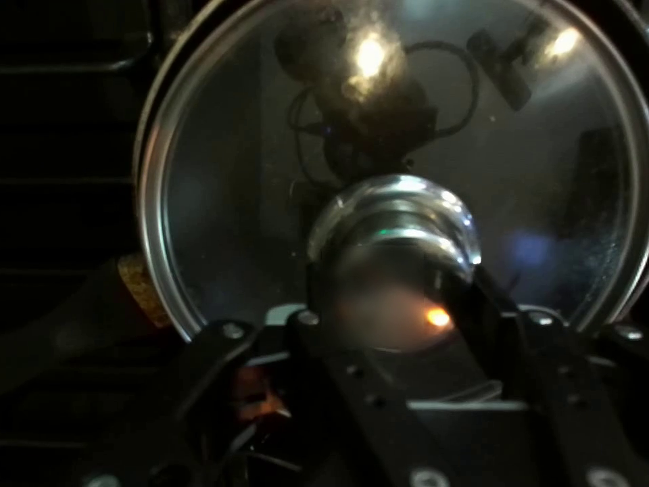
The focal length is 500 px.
The camera is separated from point (422, 100) by 17.5 centimetres.
In the real scene, point (320, 351) and the shiny knob at pixel (400, 203) are separated by 7.0 centimetres, point to point.
By my estimate, the shiny knob at pixel (400, 203) is 16.2 centimetres from the camera.
